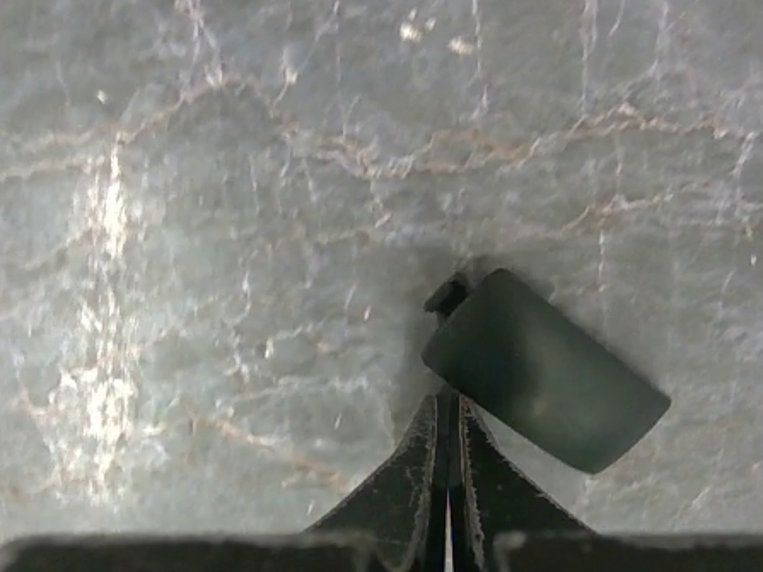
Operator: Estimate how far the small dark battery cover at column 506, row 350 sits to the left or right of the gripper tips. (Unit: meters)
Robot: Approximately 0.013 m right.
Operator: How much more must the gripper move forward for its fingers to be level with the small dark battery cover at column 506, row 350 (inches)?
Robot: Estimated 0.4 in.
